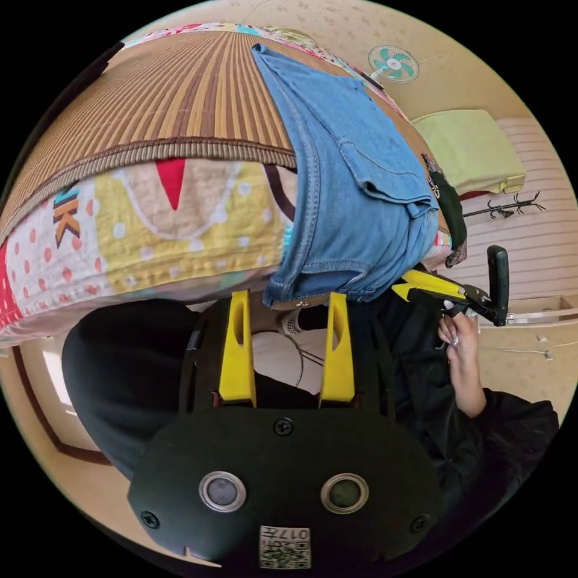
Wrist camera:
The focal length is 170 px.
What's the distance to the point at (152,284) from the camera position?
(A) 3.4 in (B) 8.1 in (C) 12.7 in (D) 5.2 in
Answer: (A) 3.4 in
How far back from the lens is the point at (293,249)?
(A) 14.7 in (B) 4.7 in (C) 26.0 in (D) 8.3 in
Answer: (B) 4.7 in
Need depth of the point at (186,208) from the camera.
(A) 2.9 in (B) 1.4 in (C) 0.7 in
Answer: (A) 2.9 in
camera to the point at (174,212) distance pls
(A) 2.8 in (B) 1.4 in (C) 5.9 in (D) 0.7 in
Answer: (A) 2.8 in
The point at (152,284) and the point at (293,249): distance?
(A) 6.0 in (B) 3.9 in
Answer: (B) 3.9 in
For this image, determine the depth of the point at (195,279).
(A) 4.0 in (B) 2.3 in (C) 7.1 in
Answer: (A) 4.0 in
